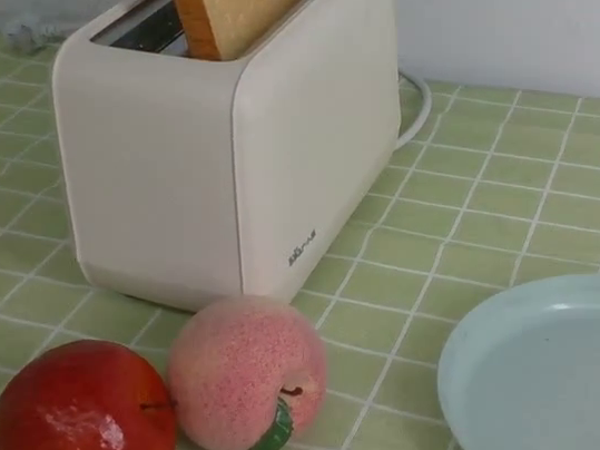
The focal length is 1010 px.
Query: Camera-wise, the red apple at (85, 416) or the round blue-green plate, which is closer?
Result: red apple
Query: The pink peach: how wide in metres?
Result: 0.075
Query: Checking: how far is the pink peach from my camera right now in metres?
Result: 0.466
